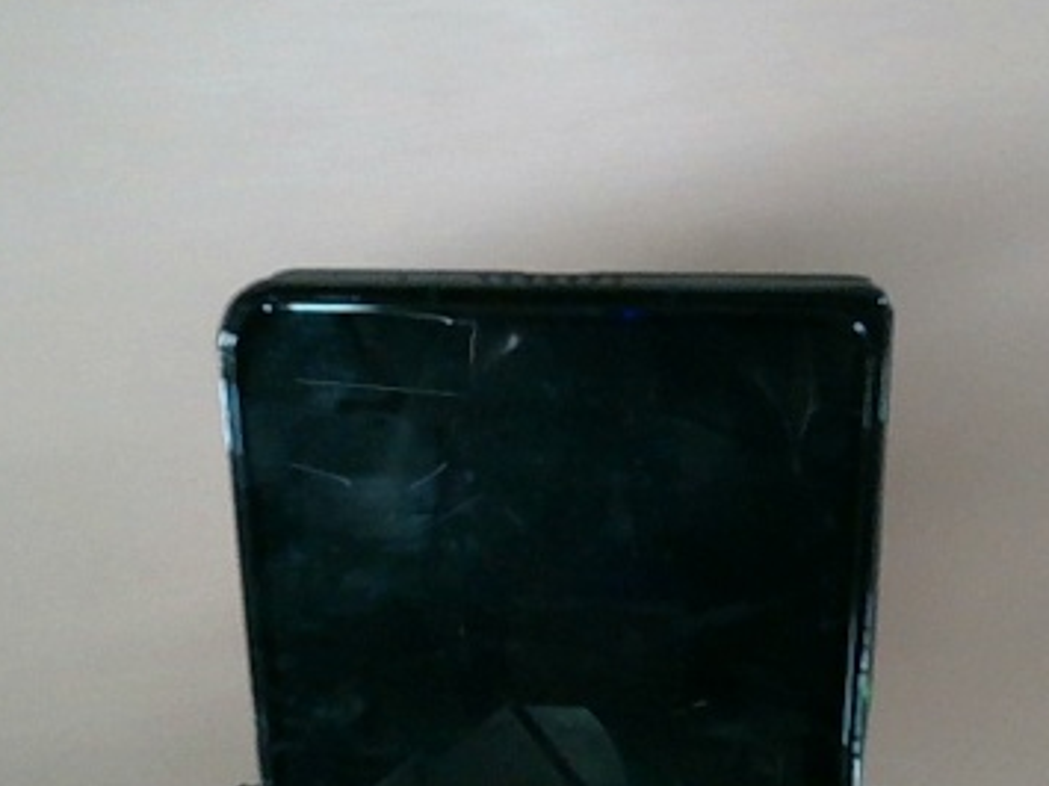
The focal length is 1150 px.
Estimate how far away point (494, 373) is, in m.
0.121
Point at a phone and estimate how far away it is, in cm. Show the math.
Pixel: (559, 512)
Edges: (255, 684), (864, 684)
Apparent size = 864 - 255 = 609 px
Actual size: about 7.0 cm
Depth = focal length * actual size / apparent size = 1150 * 7.0 / 609 = 13.2 cm
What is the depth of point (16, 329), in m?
0.305
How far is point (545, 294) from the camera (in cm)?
12.0
